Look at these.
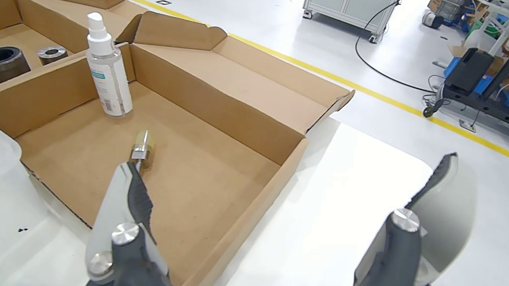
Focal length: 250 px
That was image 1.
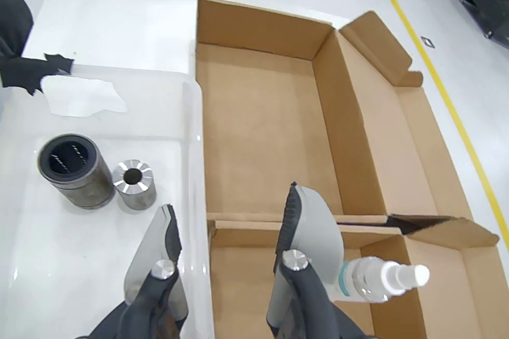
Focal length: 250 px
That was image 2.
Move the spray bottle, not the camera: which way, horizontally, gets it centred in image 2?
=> left
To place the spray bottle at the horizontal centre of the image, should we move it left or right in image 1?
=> right
